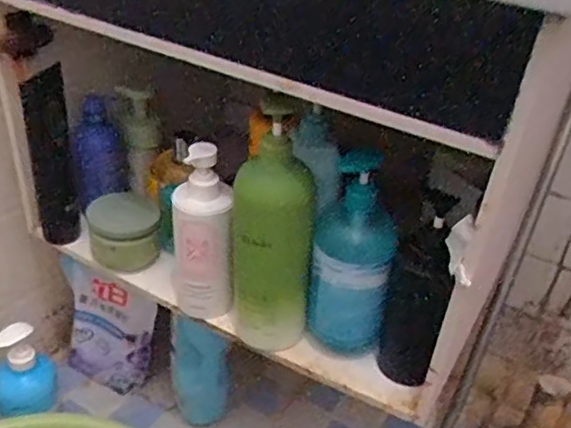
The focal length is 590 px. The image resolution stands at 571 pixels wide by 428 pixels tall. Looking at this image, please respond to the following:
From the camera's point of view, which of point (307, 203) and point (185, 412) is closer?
point (307, 203)

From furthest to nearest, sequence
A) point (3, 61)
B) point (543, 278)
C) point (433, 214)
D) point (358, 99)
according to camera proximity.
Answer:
point (543, 278) → point (3, 61) → point (433, 214) → point (358, 99)

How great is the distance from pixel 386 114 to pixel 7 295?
0.706 metres

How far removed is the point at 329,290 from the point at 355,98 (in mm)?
220

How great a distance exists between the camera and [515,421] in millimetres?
1052

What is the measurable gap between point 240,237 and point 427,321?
0.681 ft

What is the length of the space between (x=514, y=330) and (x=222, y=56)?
73.8 cm

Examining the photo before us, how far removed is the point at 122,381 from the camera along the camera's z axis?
0.969m

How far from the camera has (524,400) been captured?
1038 millimetres

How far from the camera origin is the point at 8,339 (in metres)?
0.811

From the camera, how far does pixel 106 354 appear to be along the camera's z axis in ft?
3.158

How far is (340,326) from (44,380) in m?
0.501

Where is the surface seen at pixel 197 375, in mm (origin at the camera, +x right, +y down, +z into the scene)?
(-141, 258, 924)

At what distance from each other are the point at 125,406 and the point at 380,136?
2.253ft

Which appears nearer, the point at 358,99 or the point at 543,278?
the point at 358,99

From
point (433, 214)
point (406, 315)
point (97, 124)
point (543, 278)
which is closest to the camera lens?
point (433, 214)

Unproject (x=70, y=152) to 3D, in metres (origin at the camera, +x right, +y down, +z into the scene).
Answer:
(-0.265, -0.075, 0.741)

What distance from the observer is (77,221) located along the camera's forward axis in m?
0.773

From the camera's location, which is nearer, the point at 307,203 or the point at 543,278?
the point at 307,203

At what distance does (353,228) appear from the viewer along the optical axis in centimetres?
57.3

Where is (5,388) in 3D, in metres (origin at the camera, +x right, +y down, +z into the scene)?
(-0.399, 0.250, 0.835)

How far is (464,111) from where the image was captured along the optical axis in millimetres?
411

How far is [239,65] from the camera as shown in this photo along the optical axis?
497 mm
